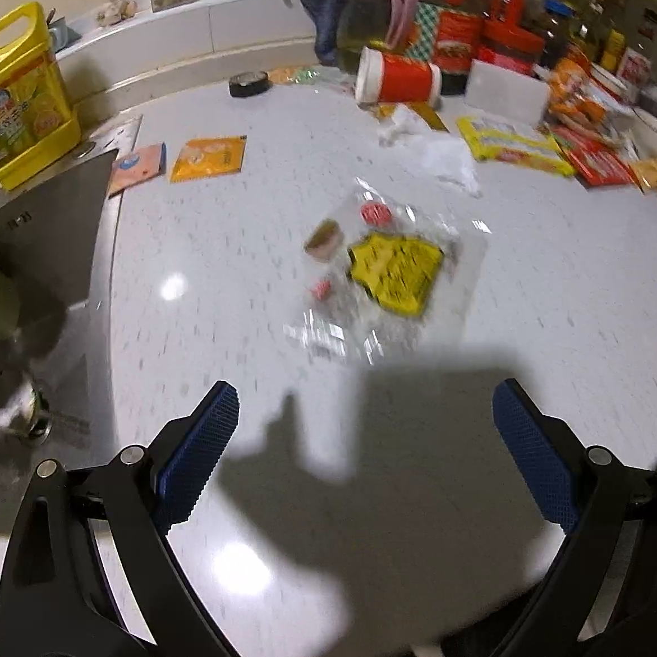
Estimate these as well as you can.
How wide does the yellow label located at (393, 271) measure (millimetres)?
It measures about 54 millimetres.
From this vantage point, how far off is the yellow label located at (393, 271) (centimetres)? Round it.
About 20 centimetres from the camera.
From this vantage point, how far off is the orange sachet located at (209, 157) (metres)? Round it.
It's 0.26 metres away.
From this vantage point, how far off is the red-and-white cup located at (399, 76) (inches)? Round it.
Somewhere near 12 inches.
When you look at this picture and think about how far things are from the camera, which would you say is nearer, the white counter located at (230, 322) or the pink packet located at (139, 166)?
The nearer one is the white counter.
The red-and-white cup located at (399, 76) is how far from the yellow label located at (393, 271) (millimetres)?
Roughly 229 millimetres.
